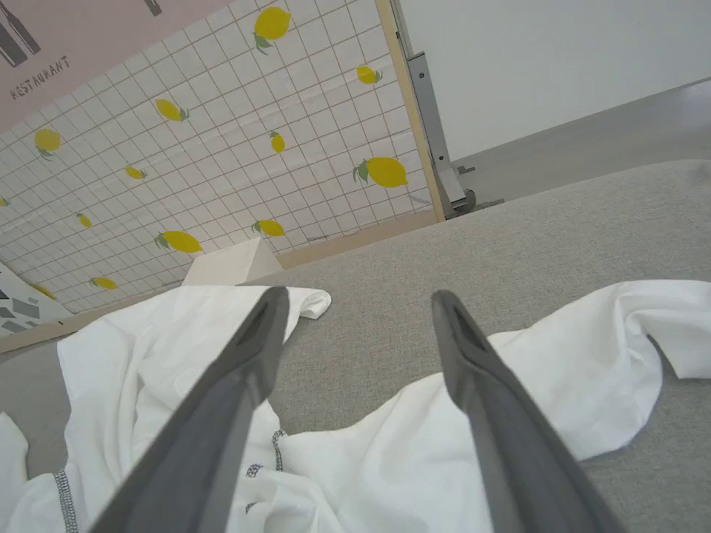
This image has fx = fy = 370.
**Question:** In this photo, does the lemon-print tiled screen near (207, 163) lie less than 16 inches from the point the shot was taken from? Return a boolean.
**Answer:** false

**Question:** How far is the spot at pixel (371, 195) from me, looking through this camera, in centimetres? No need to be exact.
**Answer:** Looks like 88 centimetres.

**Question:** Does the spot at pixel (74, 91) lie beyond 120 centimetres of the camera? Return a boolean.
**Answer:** false

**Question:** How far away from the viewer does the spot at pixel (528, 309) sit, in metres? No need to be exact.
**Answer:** Estimated at 0.27 metres.

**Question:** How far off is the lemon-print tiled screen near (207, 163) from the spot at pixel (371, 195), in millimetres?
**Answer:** approx 391 millimetres

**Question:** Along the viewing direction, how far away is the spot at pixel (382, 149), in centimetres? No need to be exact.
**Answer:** The spot at pixel (382, 149) sits about 80 centimetres away.

